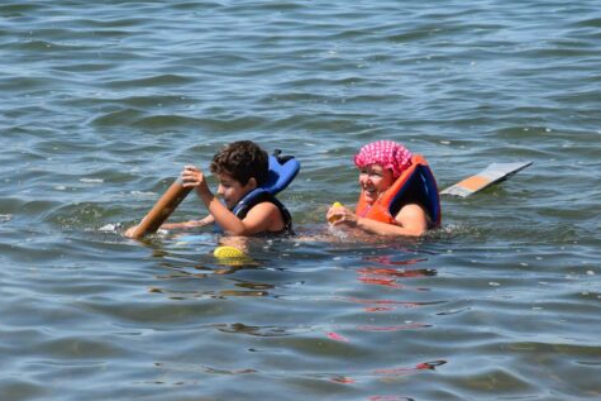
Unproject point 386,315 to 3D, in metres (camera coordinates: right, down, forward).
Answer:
(0.48, 0.65, 14.35)

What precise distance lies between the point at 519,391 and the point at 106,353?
226cm

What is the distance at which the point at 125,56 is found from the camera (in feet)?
103

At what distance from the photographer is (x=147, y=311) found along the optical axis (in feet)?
47.4

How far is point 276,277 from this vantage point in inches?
634

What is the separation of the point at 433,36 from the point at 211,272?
17.3 m

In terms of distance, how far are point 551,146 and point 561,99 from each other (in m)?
3.10

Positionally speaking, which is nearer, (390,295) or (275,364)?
(275,364)

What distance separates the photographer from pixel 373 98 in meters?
27.6

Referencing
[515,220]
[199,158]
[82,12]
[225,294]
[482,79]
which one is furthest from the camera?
[82,12]

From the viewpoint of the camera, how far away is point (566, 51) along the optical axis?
103 feet

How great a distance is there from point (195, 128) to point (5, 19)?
34.0ft

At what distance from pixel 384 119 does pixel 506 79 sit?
133 inches

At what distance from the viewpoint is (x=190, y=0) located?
1495 inches

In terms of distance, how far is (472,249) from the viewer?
17748mm

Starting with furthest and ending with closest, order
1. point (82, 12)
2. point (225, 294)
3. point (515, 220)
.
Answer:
point (82, 12) → point (515, 220) → point (225, 294)

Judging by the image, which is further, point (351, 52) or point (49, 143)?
point (351, 52)

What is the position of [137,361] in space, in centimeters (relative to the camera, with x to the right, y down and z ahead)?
(-82, 81, 1283)

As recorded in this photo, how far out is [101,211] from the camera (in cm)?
2006

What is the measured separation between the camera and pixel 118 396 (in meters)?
11.8

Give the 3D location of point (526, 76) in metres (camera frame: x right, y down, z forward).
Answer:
(2.58, -1.41, 29.17)

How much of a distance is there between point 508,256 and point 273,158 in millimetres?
2105

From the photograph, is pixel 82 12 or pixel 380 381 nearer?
pixel 380 381
